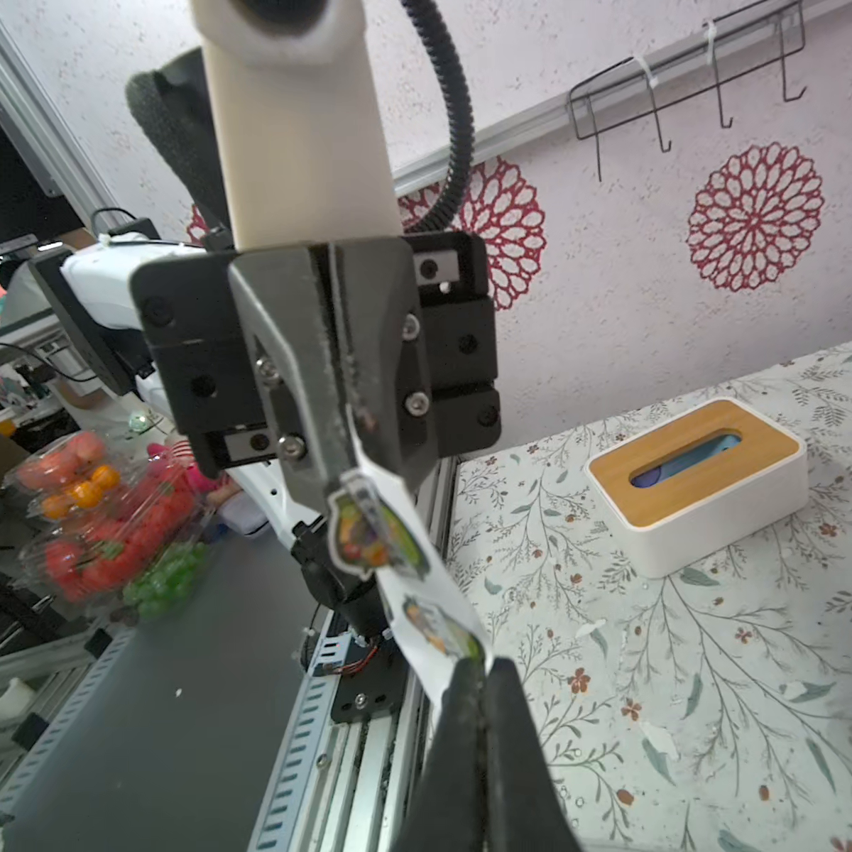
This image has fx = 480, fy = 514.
After releasing the sticker at pixel (x=446, y=637), which way in the camera image should the wrist move to get to the wooden lid at pixel (x=695, y=481), right or left?
right
If the sticker at pixel (x=446, y=637) is going to bump into the wooden lid at pixel (x=695, y=481) by moving sideways, it has to move which way in the picture, left or right?
right
